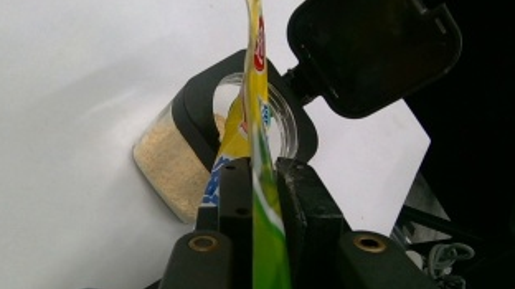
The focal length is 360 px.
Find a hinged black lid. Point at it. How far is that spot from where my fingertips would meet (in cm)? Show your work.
Where the fingertips would meet: at (259, 189), depth: about 11.2 cm
Hinged black lid: at (377, 45), depth: about 18.6 cm
Forward = object depth - fingertip depth = 18.6 - 11.2 = 7.4 cm
Right of the fingertips: about 6.8 cm
Down from the fingertips: about -7.4 cm
Straight-line distance = sqrt(forward^2 + right^2 + down^2) = sqrt(7.4^2 + 6.8^2 + (-7.4)^2) = 12.5 cm
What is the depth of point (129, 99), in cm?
24.6
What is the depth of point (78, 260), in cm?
20.3
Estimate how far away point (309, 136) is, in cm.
21.2
